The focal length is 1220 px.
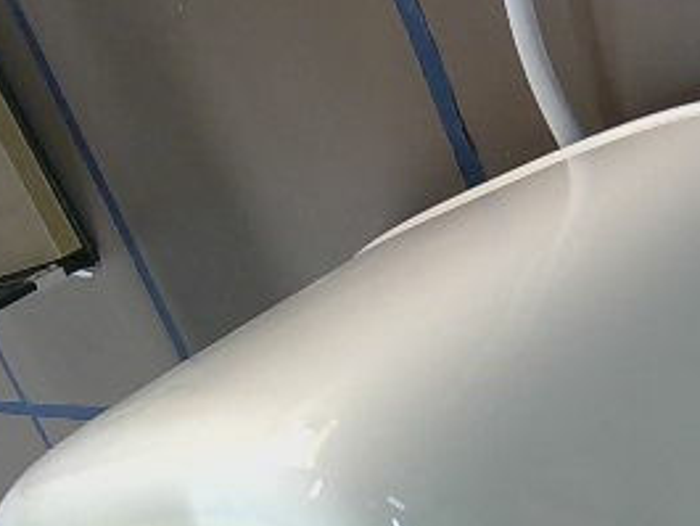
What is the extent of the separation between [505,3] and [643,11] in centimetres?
3.4

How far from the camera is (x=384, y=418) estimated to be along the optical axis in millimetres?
197

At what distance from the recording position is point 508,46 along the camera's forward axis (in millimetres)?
338

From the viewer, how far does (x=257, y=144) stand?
454 millimetres

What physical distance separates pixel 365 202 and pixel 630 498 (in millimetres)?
240

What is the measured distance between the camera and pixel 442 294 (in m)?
0.232

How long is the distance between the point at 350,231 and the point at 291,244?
40mm

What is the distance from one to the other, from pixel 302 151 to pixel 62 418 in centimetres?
37.9

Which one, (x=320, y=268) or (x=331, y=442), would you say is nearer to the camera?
(x=331, y=442)

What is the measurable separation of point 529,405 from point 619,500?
0.021 m

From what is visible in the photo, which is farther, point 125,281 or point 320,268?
point 125,281

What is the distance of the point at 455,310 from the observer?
0.221m

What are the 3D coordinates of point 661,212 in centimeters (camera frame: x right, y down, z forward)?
(6.0, -1.0, 23.4)

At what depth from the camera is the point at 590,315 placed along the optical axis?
8.30 inches

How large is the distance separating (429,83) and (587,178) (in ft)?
0.344

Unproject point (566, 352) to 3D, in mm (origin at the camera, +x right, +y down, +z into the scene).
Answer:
(37, 15, 205)

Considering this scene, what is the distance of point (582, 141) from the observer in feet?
1.043

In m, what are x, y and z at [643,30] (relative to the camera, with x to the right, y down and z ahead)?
(0.072, -0.057, 0.301)

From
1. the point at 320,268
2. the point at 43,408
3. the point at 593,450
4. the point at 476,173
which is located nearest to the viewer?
the point at 593,450

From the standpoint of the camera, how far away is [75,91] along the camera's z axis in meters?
0.542

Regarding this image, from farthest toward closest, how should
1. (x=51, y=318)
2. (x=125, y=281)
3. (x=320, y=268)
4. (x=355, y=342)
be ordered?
(x=51, y=318)
(x=125, y=281)
(x=320, y=268)
(x=355, y=342)

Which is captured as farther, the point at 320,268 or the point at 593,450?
the point at 320,268

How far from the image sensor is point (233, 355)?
0.277 metres
